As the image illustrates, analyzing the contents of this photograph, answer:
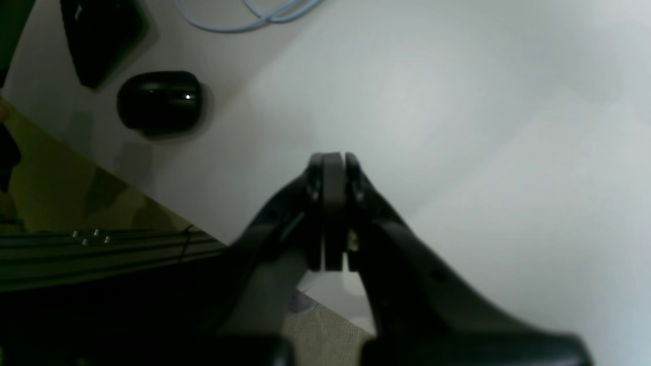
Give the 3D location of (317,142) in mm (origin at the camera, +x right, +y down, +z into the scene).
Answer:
(-12, -39, 244)

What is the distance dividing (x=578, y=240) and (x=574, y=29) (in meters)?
0.13

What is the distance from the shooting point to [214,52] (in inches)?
12.05

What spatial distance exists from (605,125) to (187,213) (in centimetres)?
36.0

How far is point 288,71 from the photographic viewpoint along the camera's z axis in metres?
0.26

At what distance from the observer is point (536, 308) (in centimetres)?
16.9

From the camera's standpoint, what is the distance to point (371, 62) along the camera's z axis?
227mm

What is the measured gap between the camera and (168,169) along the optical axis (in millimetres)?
325

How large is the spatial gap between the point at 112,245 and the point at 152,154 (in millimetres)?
172

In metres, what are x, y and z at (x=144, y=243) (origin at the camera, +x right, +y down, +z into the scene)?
(-0.292, 0.090, 0.431)

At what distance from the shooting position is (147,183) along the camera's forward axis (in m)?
0.34

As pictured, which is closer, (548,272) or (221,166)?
(548,272)

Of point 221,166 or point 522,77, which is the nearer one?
point 522,77

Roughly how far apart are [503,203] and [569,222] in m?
0.04

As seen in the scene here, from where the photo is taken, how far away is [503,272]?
0.585 ft

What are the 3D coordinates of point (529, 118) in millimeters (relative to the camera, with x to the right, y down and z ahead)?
(129, -44, 179)

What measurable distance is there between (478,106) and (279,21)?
0.663 ft

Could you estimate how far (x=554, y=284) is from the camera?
0.17 m

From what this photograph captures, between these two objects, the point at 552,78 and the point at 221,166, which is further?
the point at 221,166

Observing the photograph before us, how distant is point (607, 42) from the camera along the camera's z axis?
16.4cm

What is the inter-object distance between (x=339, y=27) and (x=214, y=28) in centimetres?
15.5
